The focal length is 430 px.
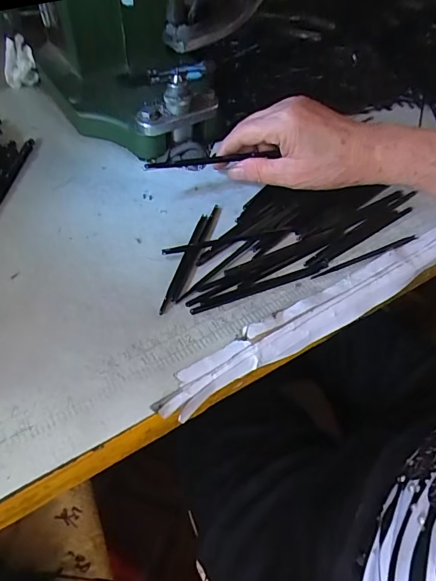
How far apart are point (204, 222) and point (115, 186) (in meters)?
0.083

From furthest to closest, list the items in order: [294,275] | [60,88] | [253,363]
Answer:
[60,88]
[294,275]
[253,363]

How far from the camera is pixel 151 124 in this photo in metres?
0.349

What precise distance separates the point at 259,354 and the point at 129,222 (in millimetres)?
150

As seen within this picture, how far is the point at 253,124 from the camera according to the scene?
327 mm

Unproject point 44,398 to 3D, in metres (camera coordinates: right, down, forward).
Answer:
(-0.100, 0.062, 0.246)

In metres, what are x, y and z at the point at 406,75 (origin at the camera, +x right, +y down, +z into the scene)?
(0.234, -0.266, 0.529)

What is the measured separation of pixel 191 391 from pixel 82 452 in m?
0.066

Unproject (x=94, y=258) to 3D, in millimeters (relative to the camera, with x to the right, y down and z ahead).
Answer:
(-90, -24, 309)

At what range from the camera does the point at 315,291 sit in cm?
30.1

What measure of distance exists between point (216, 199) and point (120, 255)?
0.094 m

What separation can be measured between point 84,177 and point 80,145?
46mm

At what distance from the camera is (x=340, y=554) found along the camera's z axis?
0.280 meters

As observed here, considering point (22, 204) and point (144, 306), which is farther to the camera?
point (22, 204)

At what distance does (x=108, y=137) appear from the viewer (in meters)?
0.385

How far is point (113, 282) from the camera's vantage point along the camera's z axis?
0.297m

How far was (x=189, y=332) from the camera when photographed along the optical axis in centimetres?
27.7

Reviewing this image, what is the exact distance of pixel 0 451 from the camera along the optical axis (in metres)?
0.228

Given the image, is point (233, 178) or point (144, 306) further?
point (233, 178)

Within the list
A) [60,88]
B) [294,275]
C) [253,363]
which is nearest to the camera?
[253,363]

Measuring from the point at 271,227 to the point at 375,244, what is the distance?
83mm

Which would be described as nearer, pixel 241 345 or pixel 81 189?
pixel 241 345

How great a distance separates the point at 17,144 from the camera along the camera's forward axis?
380mm
